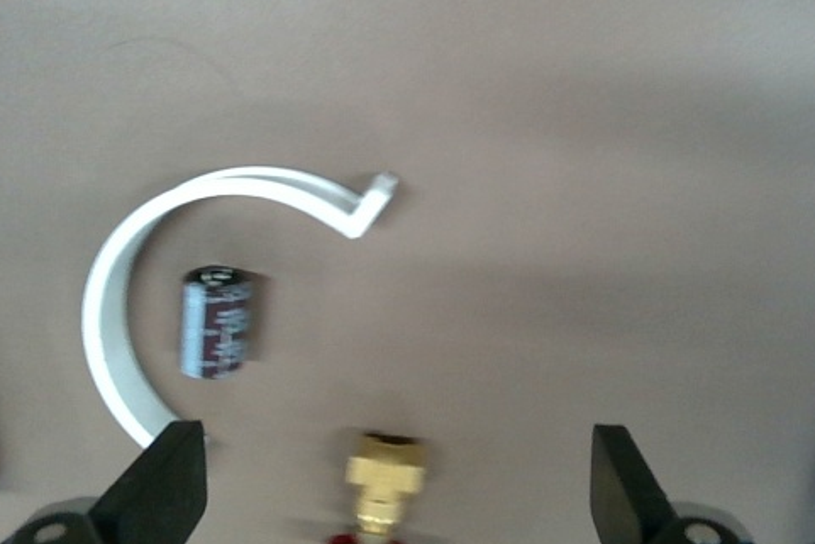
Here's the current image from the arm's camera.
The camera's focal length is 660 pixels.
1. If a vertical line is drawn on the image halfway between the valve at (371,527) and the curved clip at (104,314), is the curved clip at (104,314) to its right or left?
left
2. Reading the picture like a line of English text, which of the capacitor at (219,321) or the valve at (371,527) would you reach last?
the valve
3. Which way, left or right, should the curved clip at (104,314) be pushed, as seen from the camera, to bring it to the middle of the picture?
right
